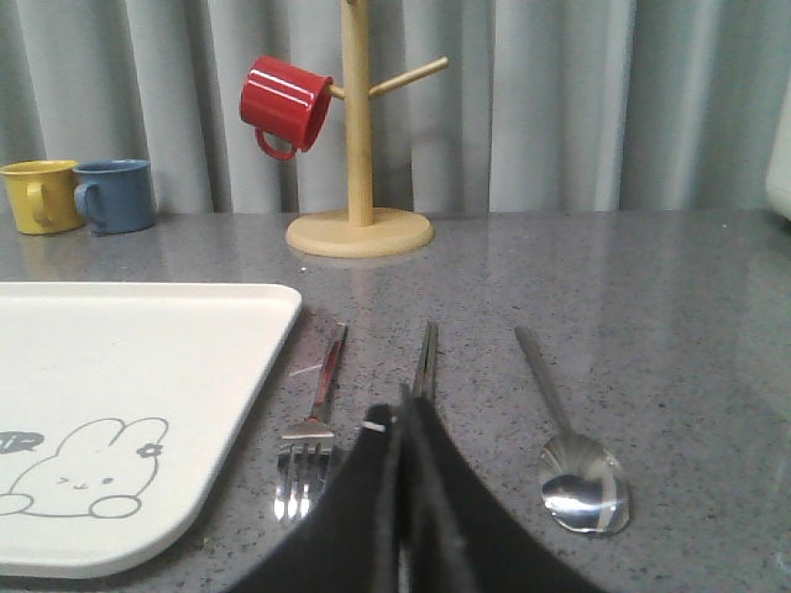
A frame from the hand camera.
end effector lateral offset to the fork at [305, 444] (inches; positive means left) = 1.7
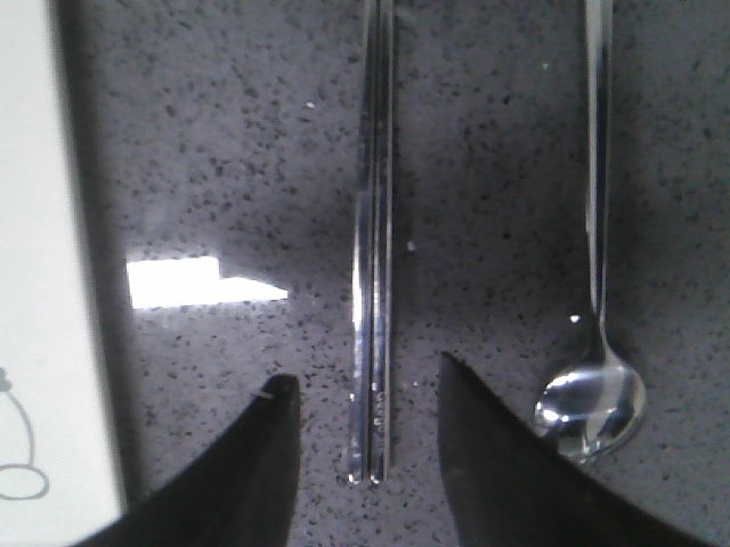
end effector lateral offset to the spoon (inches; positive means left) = -2.9
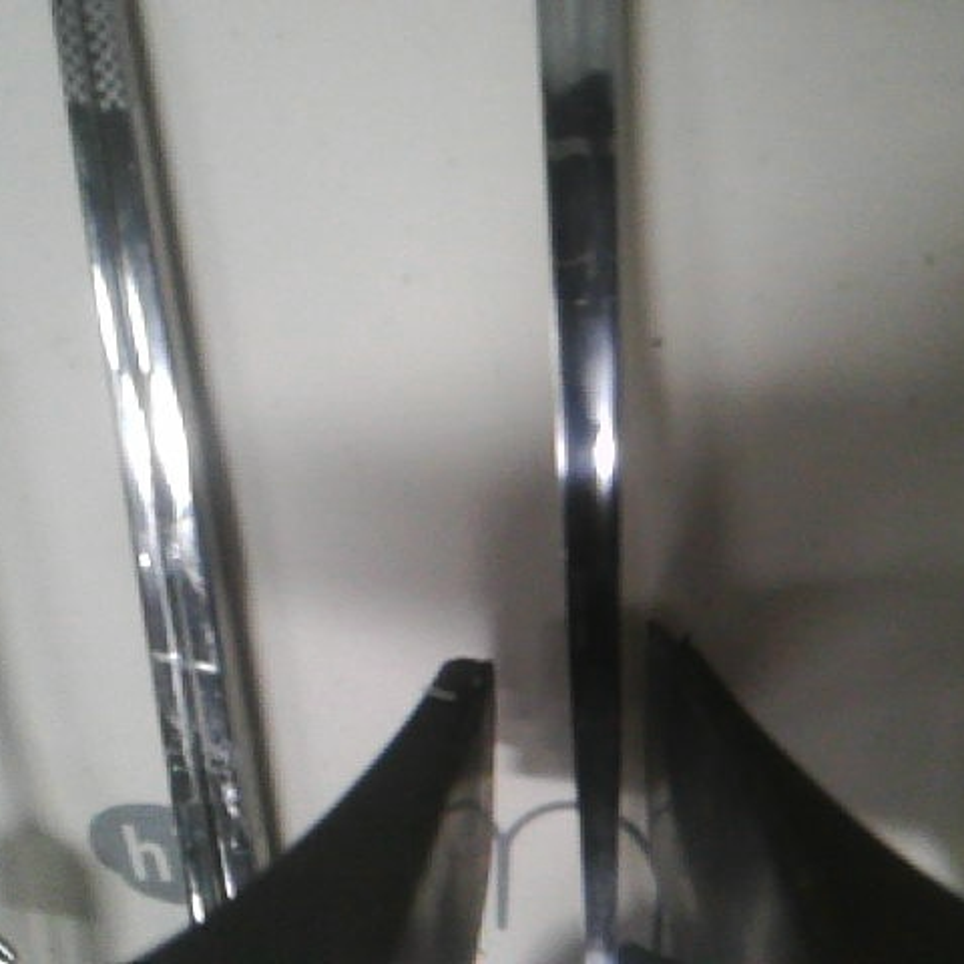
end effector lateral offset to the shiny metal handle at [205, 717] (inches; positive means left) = 2.1
